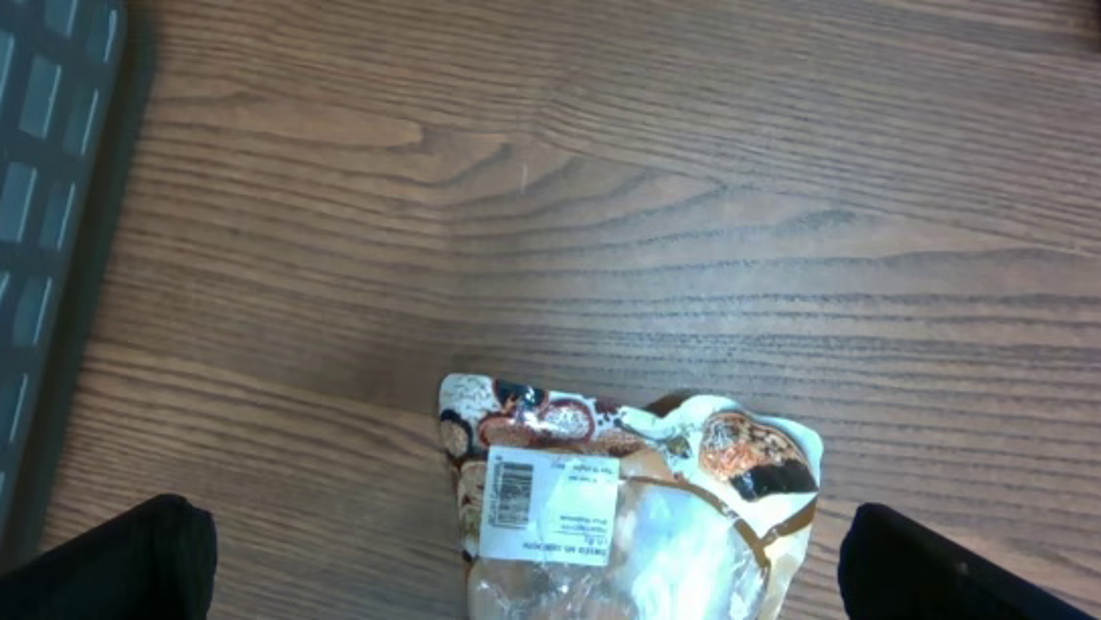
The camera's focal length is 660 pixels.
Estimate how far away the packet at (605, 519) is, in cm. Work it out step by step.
Physical size ≈ 13.1 cm
Opposite edges: (460, 519), (810, 519)
Apparent size = 810 − 460 = 350 px
Depth = focal length × physical size / apparent size = 660 × 13.1 / 350 = 24.7 cm
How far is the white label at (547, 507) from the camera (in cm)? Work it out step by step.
Physical size ≈ 4.9 cm
Opposite edges: (483, 501), (614, 514)
Apparent size = √((614 − 483)² + (514 − 501)²) = 132 px
Depth = focal length × physical size / apparent size = 660 × 4.9 / 132 = 24.5 cm
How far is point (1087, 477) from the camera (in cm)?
26.5
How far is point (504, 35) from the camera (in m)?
0.289
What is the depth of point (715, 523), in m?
0.252
